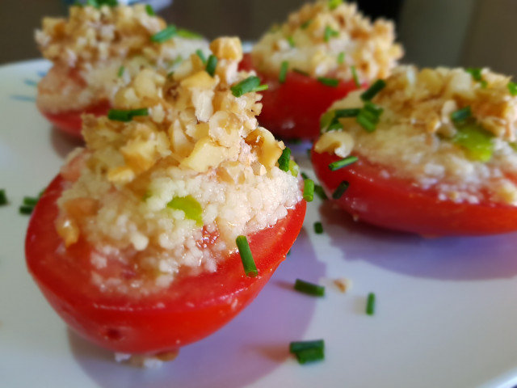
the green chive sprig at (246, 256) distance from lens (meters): 0.14
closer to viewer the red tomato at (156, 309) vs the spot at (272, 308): red tomato at (156, 309)
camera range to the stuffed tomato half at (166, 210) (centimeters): 14
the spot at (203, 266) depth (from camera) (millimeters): 140
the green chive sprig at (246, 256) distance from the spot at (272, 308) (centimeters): 3
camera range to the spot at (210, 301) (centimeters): 14
